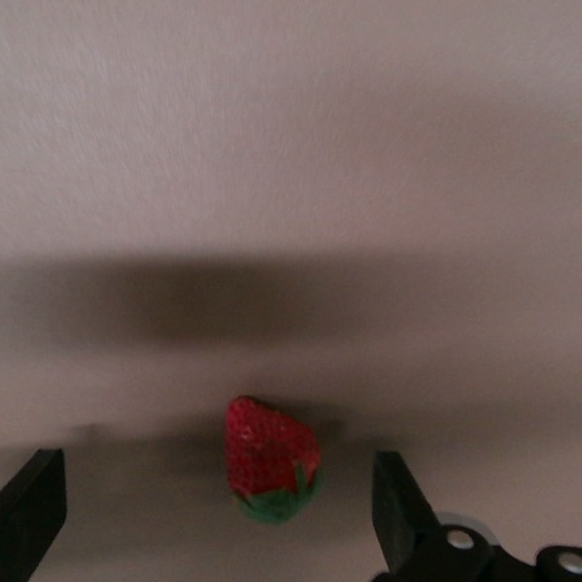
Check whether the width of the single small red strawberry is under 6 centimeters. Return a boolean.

true

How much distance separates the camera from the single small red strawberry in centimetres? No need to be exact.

15

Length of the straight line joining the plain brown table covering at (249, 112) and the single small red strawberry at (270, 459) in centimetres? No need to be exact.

11

